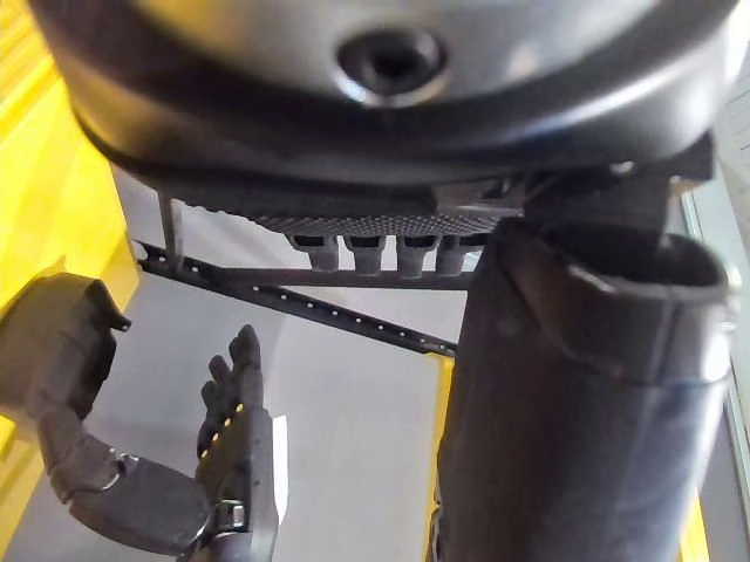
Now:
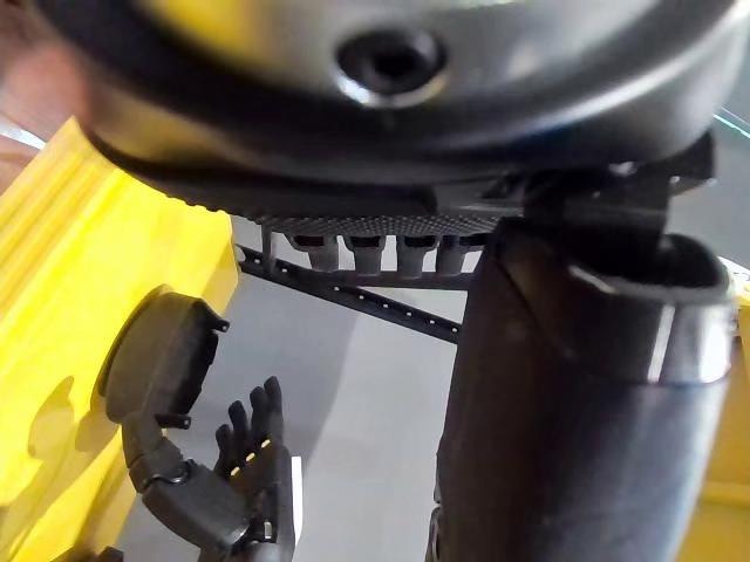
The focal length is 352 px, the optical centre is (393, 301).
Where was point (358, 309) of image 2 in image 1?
[280, 310]
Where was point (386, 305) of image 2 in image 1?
[310, 304]
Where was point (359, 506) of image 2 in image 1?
[286, 512]
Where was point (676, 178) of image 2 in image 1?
on the gripper
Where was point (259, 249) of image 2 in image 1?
[163, 246]
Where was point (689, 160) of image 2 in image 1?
on the gripper
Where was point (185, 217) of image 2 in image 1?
[62, 213]
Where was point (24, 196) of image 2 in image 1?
out of view
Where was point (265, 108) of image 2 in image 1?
on the gripper
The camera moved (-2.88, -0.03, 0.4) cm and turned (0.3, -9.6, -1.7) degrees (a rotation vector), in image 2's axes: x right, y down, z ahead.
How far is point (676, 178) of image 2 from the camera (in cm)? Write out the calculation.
In image 1: it moves with the camera, so can't triangulate
Estimated depth ≈ 5.5 cm
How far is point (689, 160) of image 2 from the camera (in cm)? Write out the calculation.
In image 1: it moves with the camera, so can't triangulate
Estimated depth ≈ 5.4 cm
